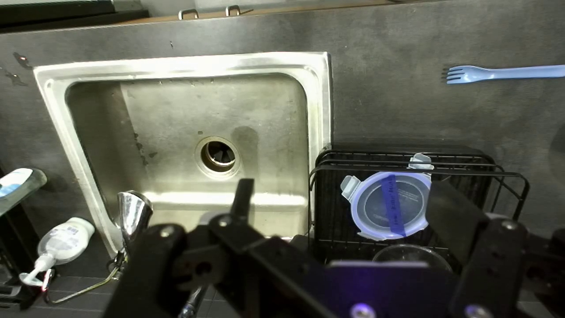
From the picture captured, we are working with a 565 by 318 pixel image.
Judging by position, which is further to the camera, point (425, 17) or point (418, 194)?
point (418, 194)

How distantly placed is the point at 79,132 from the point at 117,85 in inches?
4.72

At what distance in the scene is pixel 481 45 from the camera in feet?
1.588

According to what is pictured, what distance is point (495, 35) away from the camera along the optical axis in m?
0.476

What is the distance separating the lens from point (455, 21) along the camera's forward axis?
0.474 m

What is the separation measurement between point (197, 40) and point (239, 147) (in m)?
0.251

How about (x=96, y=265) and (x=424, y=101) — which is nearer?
(x=424, y=101)

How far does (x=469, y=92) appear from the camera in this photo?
1.698ft

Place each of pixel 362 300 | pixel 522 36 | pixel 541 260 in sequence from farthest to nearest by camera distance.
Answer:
pixel 522 36, pixel 541 260, pixel 362 300

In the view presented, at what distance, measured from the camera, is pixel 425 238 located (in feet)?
1.937

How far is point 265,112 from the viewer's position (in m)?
0.656

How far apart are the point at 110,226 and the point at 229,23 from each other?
533mm

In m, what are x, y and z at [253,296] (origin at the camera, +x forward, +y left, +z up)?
(0.097, 0.009, -0.041)

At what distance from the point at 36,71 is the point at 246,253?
2.266 feet

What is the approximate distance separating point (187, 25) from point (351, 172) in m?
0.361

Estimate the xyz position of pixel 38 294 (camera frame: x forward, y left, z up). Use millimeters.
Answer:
(800, 605, -334)

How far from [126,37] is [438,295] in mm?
604

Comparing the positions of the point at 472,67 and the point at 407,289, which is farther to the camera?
the point at 472,67

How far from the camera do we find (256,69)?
0.534 m

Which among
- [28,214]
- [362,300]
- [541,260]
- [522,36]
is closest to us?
[362,300]

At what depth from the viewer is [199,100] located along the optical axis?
67.2 centimetres

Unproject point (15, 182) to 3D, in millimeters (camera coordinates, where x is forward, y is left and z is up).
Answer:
(672, 555, -48)

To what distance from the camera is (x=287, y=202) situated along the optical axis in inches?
29.48
